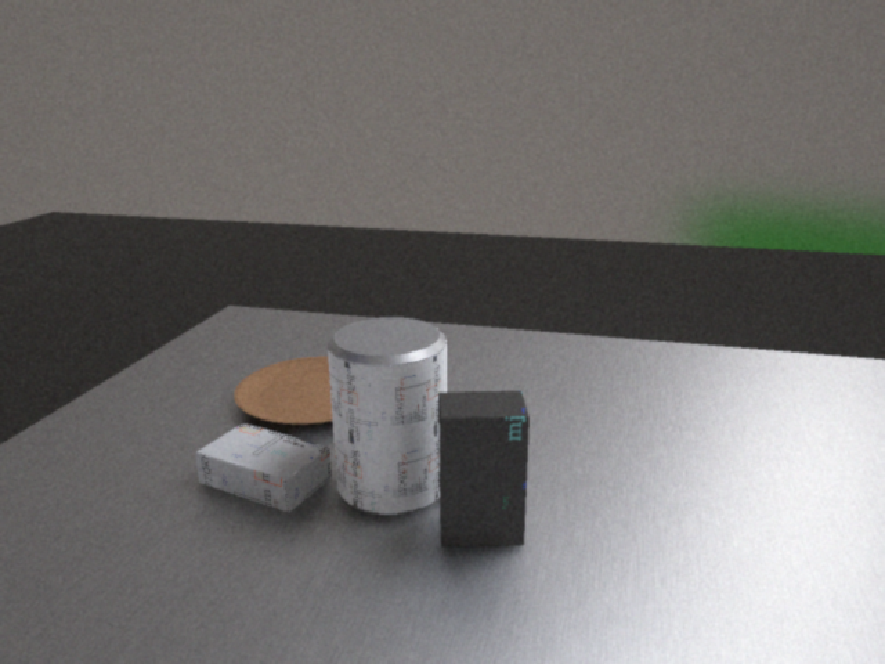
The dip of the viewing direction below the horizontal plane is 21°.
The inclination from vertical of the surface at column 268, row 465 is 89°.
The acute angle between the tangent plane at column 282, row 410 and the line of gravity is 89°.
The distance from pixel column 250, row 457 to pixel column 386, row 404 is 0.115 m.
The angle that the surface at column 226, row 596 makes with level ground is 0°.
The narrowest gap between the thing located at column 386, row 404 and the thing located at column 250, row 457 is 0.007 m.
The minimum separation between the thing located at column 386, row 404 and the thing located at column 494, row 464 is 0.009 m.
